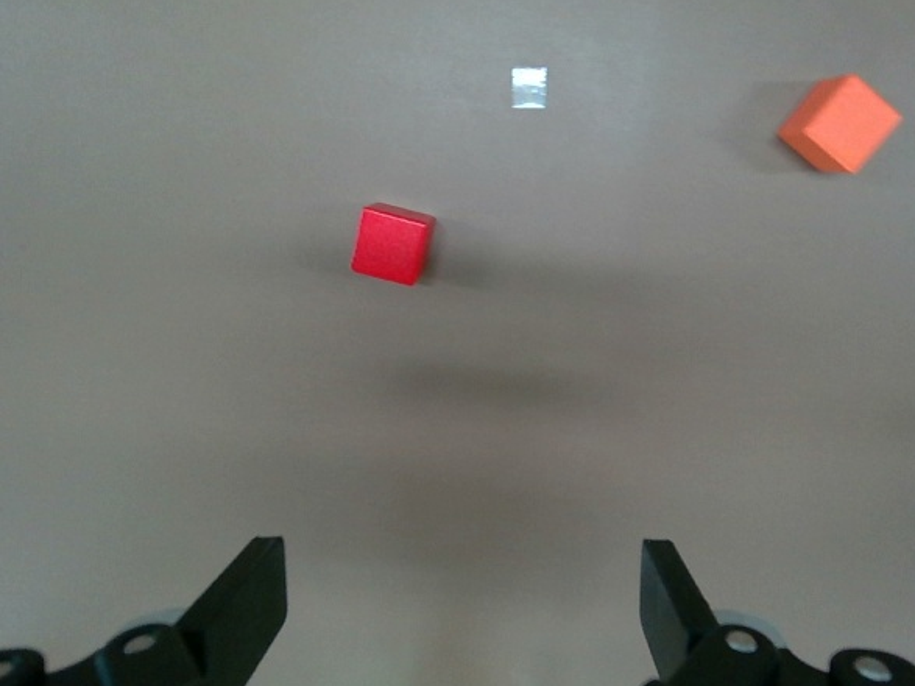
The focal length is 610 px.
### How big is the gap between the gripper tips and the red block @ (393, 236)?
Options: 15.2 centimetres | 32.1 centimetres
32.1 centimetres

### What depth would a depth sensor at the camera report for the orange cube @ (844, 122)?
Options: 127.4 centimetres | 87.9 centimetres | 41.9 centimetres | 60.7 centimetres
41.9 centimetres

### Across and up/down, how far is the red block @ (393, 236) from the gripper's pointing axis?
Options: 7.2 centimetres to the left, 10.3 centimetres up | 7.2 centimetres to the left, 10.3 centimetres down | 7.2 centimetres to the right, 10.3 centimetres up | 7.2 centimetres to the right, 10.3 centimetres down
7.2 centimetres to the left, 10.3 centimetres up

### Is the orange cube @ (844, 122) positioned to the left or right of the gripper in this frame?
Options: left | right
right

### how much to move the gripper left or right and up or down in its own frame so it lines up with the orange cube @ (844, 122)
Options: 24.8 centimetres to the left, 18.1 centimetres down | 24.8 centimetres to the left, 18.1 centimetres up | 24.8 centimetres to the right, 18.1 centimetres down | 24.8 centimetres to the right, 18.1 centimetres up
24.8 centimetres to the right, 18.1 centimetres up

